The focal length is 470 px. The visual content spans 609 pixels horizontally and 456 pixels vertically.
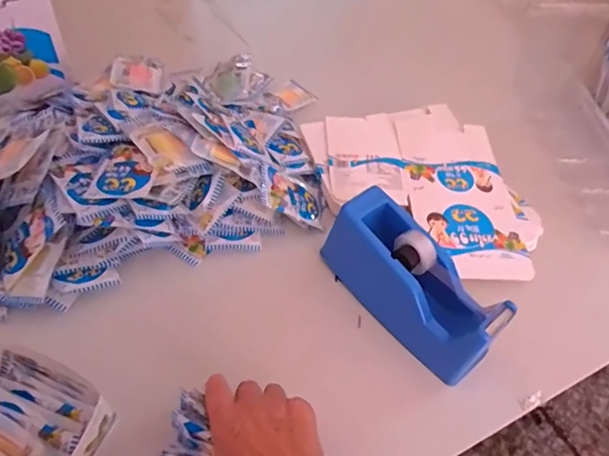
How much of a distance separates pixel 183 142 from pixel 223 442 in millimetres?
325

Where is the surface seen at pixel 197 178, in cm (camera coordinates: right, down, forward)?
(-12.0, -5.5, 52.9)

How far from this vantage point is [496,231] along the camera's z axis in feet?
1.963

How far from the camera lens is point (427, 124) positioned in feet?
2.276

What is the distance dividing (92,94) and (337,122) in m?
0.328

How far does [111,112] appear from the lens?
54.9cm

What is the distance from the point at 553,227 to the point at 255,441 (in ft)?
1.688

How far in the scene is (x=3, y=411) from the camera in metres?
0.383

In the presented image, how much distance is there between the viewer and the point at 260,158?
1.872 feet

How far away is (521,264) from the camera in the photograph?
0.572m

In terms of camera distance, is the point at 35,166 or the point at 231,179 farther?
the point at 231,179

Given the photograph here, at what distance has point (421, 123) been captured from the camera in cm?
69.1

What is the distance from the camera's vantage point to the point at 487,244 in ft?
1.922

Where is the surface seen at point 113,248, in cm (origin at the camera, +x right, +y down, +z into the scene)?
(-20.7, 2.2, 51.2)

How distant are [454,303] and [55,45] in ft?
2.014

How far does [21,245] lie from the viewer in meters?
0.477

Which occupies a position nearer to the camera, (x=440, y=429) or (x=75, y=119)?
(x=440, y=429)

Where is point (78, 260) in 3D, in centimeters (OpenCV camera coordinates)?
(-23.9, 3.4, 50.1)

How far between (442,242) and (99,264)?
395 mm

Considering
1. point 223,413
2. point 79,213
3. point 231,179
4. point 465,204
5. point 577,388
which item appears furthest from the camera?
point 577,388

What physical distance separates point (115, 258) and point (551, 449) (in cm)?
107.5

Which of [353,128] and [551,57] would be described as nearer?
[353,128]

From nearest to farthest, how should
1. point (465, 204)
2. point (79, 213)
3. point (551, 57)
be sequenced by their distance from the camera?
1. point (79, 213)
2. point (465, 204)
3. point (551, 57)
